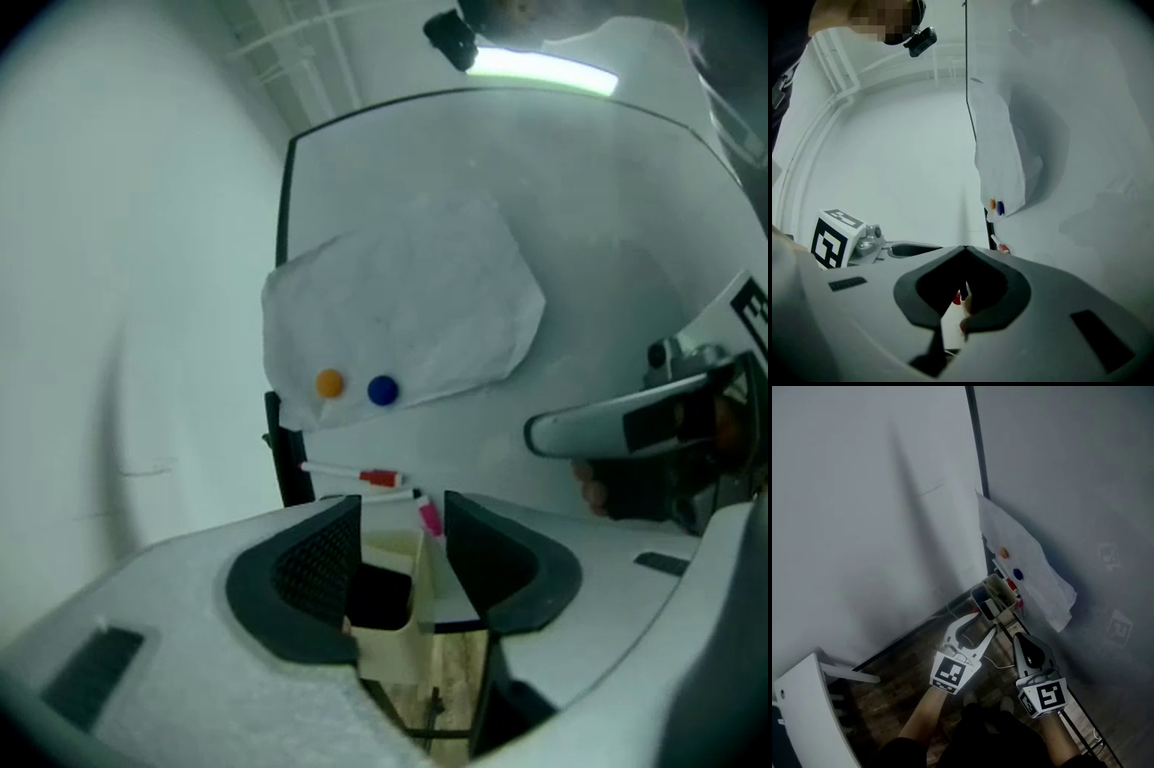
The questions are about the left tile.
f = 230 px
Find which of point 343,260 and point 519,474 lies farther from the camera.
=> The more distant is point 343,260.
Between point 268,337 and the red-banded marker at 382,479, which is further from where the shot was taken?
=> Point 268,337.
Which of point 340,432 or point 493,516 is the shorter distance from the camera?
=> Looks like point 493,516.
